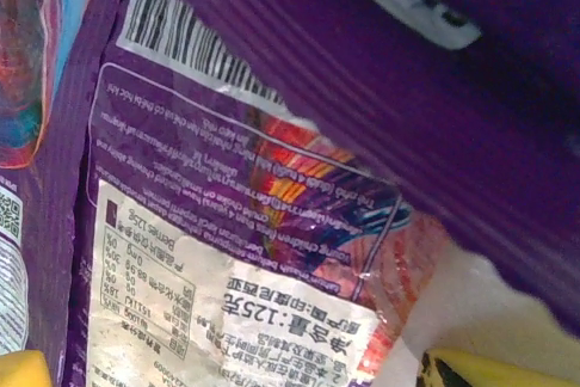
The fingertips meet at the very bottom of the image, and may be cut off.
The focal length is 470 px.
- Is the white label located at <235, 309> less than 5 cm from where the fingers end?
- Yes
